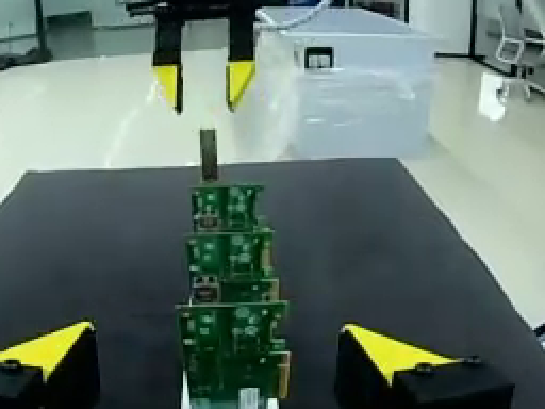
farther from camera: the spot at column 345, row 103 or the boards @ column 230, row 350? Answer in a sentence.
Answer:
Of the spot at column 345, row 103 and the boards @ column 230, row 350, the one farther from the camera is the spot at column 345, row 103.
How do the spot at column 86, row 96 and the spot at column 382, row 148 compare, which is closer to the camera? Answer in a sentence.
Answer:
Comparing how far the spot at column 86, row 96 and the spot at column 382, row 148 are from the camera, the nearer is the spot at column 382, row 148.
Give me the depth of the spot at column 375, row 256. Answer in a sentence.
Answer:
The camera's distance to the spot at column 375, row 256 comes out to 56 cm.
